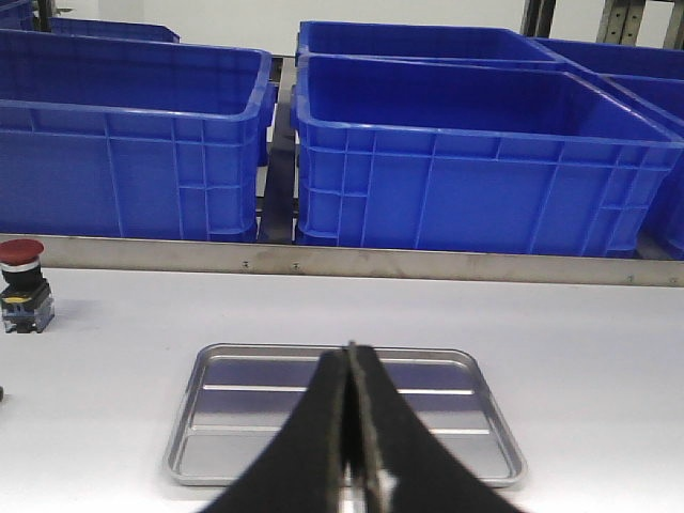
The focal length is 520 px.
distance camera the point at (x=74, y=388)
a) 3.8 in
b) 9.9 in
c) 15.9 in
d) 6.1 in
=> c
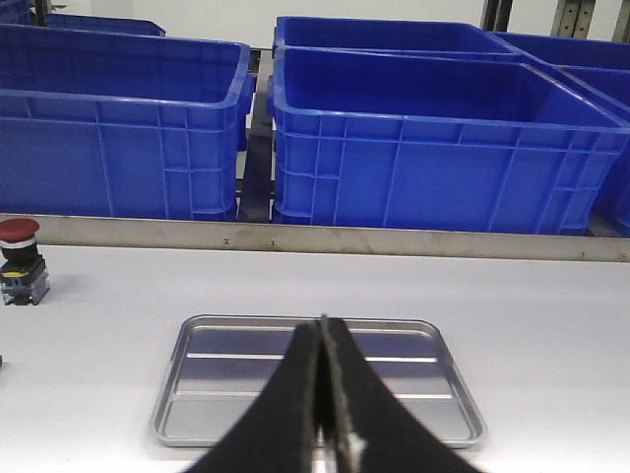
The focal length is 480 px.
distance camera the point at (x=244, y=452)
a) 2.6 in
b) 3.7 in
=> a
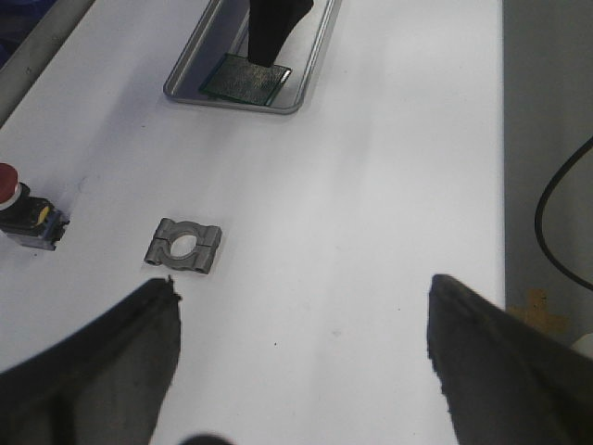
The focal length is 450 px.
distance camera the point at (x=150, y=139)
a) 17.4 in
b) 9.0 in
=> a
